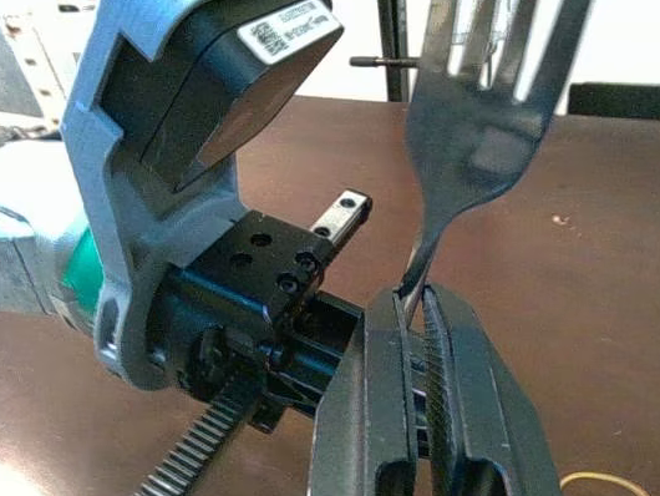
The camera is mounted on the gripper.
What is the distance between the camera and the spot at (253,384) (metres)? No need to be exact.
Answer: Close to 0.15 m.
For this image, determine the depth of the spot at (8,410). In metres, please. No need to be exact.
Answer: Around 0.30 m.
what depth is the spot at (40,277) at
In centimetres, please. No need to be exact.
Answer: Estimated at 18 cm.
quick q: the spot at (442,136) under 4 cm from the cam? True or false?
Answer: False
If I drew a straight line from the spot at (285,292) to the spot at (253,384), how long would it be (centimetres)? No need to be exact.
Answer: Close to 3 cm.
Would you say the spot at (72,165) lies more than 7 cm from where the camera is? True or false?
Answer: True
